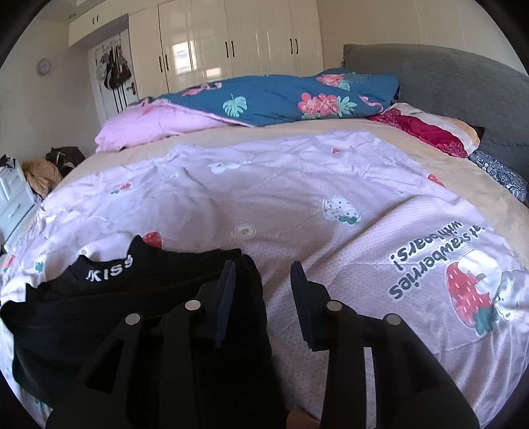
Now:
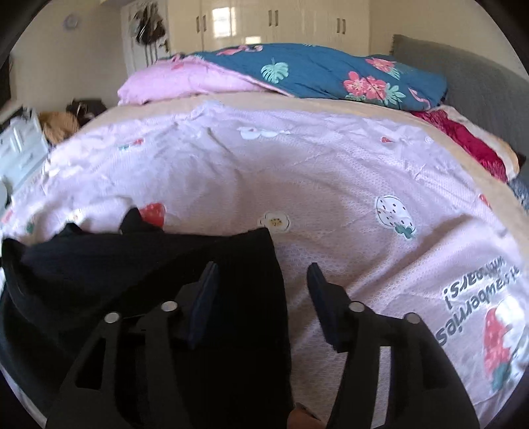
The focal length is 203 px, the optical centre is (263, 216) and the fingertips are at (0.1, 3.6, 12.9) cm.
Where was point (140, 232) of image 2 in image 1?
[146, 253]
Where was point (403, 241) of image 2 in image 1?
[347, 226]
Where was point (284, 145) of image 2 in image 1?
[247, 173]
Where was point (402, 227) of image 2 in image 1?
[346, 217]
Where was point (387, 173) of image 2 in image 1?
[334, 178]
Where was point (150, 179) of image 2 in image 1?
[143, 215]
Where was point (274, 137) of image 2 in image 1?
[238, 168]
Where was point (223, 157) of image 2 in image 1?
[199, 190]
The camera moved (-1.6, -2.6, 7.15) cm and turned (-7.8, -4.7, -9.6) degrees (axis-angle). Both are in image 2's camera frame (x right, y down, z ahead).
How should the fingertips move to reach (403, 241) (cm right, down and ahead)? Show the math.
Same point in image 1: (347, 226)
Lens distortion: too large to triangulate
Depth: about 17.9 cm
Right of the camera: about 15.1 cm
Down from the camera: about 2.6 cm
From the fingertips = (right, down, depth) - fingertips = (15.1, 2.6, 17.9) - (0.1, 3.6, 12.9) = (15.0, -1.0, 5.0) cm
Between the fingers? no
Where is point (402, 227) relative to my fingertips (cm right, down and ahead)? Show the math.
Same point in image 1: (346, 217)
Lens distortion: too large to triangulate
Depth: about 19.5 cm
Right of the camera: about 16.1 cm
Down from the camera: about 1.2 cm
From the fingertips = (right, down, depth) - fingertips = (16.1, 1.2, 19.5) - (0.1, 3.6, 12.9) = (16.0, -2.4, 6.6) cm
Between the fingers? no
